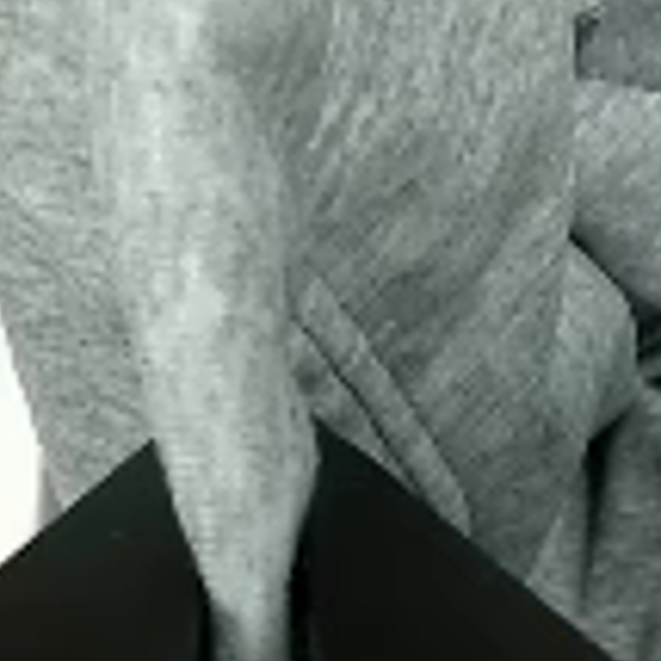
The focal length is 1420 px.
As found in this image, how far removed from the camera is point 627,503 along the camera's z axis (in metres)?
0.367

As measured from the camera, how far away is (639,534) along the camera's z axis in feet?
1.200

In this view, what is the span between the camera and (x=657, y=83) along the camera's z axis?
0.344 meters

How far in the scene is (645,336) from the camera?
1.170ft

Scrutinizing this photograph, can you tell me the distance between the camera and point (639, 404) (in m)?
0.362

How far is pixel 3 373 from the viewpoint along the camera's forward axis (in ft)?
1.590

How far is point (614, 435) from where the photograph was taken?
367 millimetres
